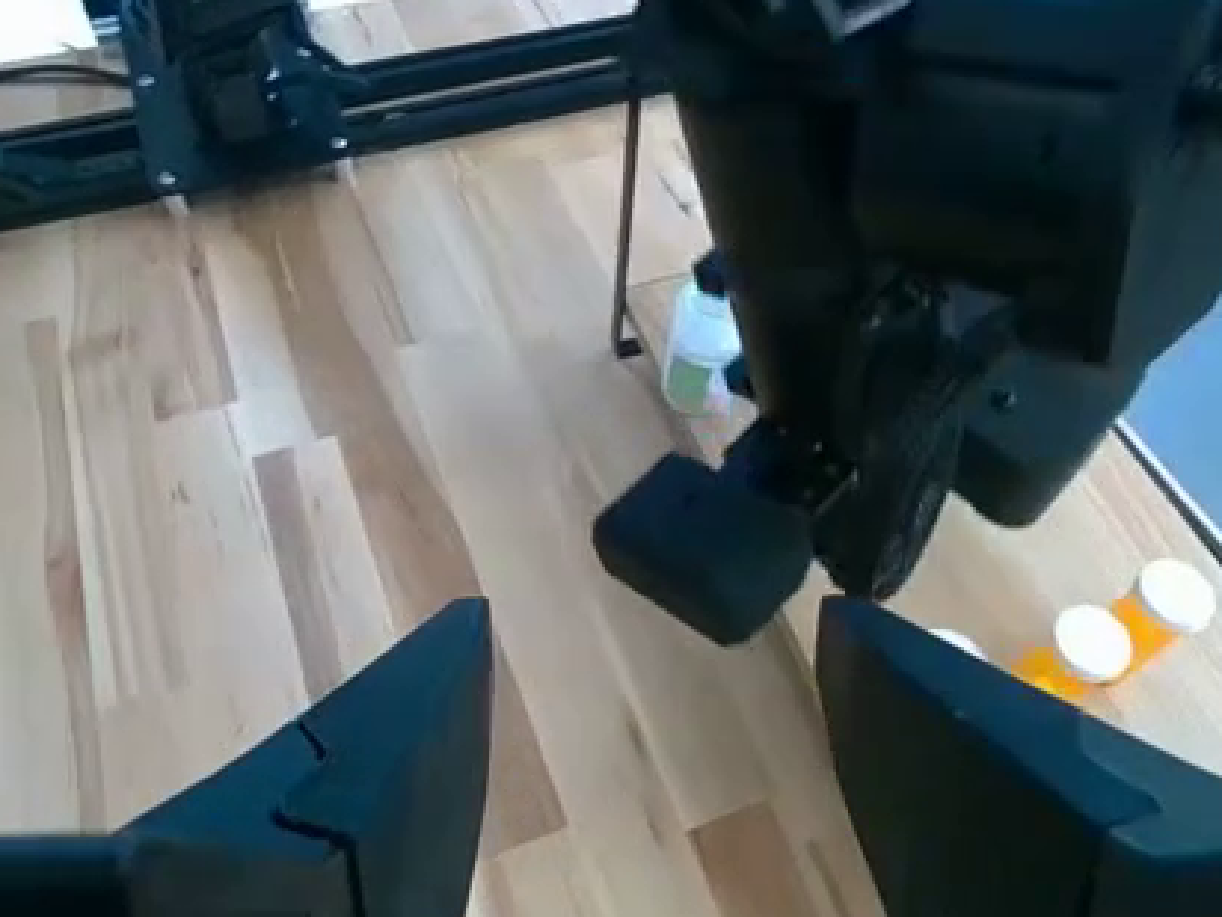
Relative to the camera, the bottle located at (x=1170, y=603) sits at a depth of 344 millimetres.
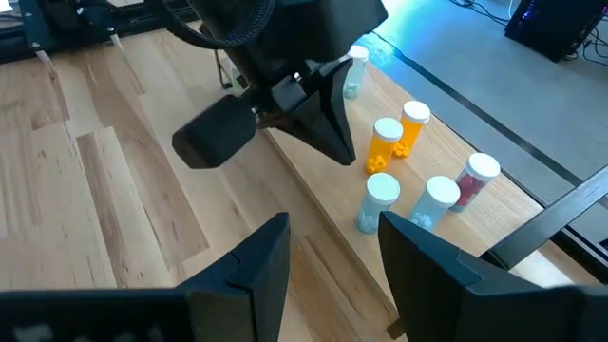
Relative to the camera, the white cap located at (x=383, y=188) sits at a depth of 241 millimetres.
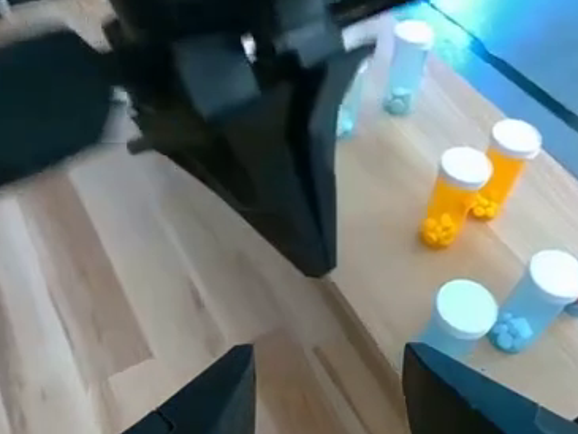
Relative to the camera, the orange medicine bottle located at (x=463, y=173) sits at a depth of 267 millimetres.
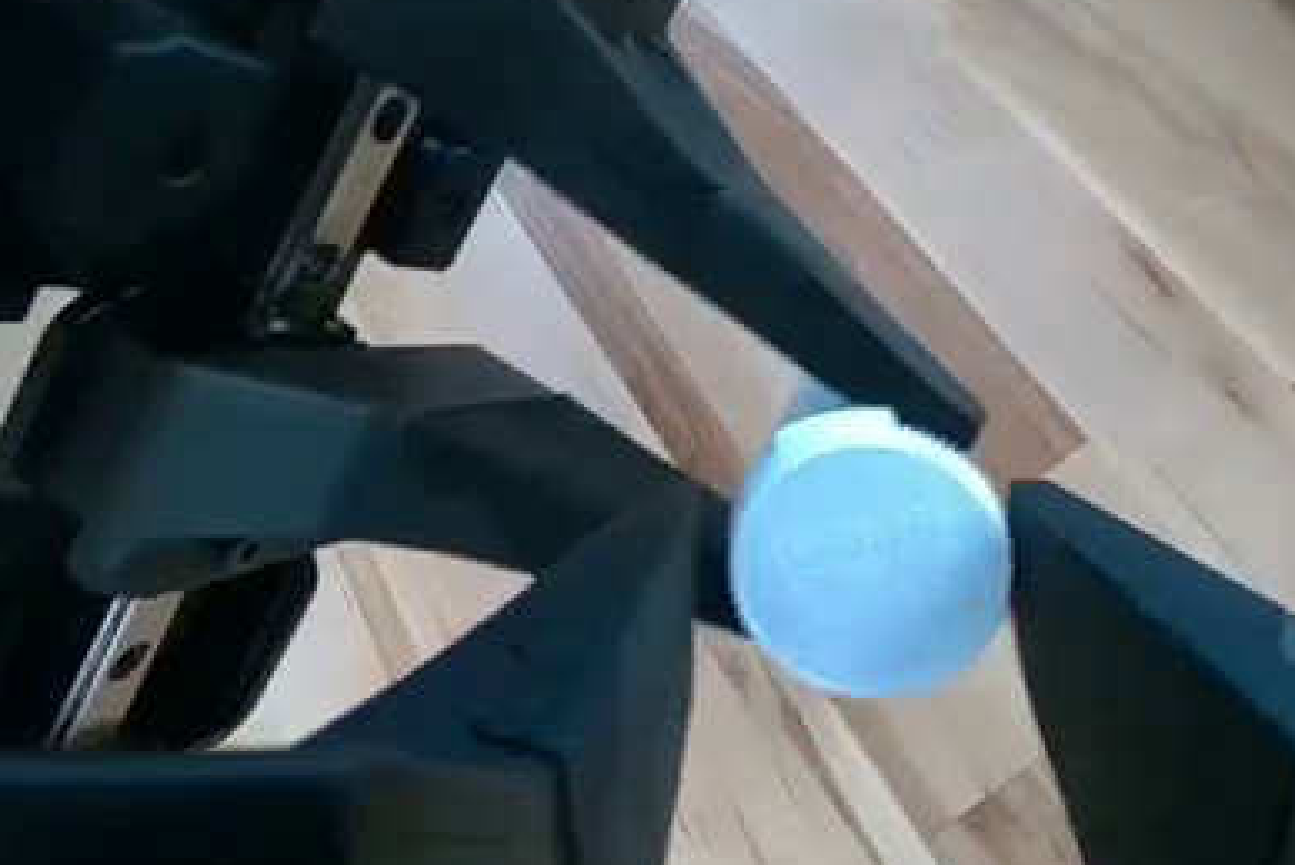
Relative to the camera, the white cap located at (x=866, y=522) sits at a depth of 103 millimetres.
